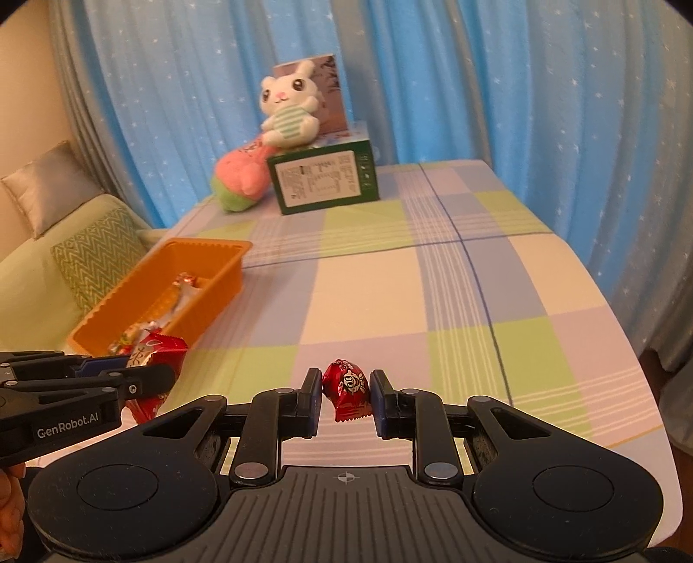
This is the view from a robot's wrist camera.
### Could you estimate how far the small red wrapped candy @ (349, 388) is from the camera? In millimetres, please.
127 millimetres

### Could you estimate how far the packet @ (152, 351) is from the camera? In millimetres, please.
180 millimetres

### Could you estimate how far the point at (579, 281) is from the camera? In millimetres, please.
354 millimetres

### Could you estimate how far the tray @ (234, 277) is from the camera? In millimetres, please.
444 millimetres

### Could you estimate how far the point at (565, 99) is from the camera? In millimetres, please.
554 millimetres

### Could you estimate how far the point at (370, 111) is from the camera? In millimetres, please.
734 millimetres

